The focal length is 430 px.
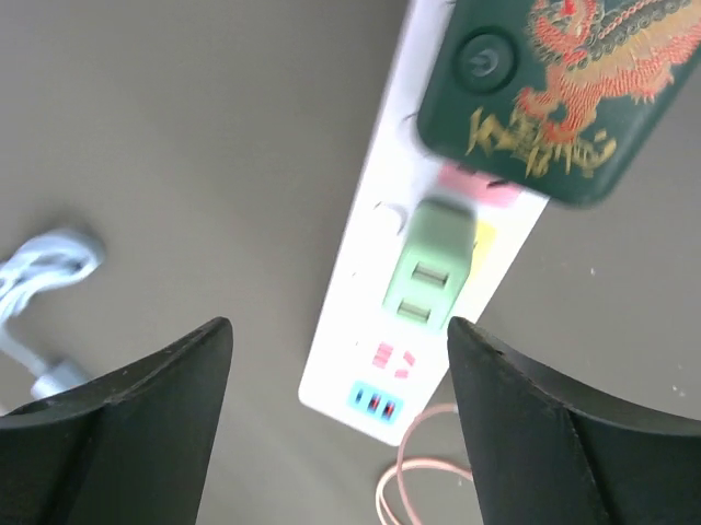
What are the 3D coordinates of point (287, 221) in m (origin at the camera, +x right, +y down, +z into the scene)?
(-0.038, -0.027, 0.262)

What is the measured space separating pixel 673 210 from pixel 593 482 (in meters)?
0.173

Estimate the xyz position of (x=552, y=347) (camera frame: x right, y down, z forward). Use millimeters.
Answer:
(114, 46, 242)

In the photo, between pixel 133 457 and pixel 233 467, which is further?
pixel 233 467

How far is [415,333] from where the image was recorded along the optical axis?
0.761 ft

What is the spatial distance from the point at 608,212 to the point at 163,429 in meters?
0.199

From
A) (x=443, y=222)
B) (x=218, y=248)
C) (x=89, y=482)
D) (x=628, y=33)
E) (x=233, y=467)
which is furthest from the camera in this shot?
(x=233, y=467)

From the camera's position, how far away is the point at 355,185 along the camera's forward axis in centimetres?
23.4

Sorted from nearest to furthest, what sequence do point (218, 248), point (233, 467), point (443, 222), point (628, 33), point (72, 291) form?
1. point (628, 33)
2. point (443, 222)
3. point (218, 248)
4. point (72, 291)
5. point (233, 467)

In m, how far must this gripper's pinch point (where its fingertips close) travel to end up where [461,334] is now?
0.042

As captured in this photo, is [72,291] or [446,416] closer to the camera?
[446,416]

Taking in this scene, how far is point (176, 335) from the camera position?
36.3 centimetres

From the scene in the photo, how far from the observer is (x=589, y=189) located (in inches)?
4.41

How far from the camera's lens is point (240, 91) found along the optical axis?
0.753 ft

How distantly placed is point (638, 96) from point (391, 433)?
0.795ft

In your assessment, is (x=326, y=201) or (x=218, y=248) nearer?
(x=326, y=201)

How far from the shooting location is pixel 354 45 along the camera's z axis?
0.198m

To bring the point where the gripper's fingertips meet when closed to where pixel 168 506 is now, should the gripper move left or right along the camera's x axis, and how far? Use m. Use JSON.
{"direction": "left", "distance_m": 0.037}

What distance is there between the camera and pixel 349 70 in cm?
20.4

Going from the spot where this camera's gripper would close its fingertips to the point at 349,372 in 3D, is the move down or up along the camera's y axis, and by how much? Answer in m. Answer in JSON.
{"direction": "down", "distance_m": 0.046}

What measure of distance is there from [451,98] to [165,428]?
10.6 cm

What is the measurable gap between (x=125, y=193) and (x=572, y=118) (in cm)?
28.9

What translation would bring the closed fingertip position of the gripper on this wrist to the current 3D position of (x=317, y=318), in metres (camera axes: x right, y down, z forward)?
(-0.019, 0.016, 0.146)

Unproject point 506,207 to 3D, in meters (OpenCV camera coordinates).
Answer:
(0.066, -0.025, 0.181)

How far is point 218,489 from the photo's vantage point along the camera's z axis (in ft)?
1.601

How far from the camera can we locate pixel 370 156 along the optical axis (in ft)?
0.628
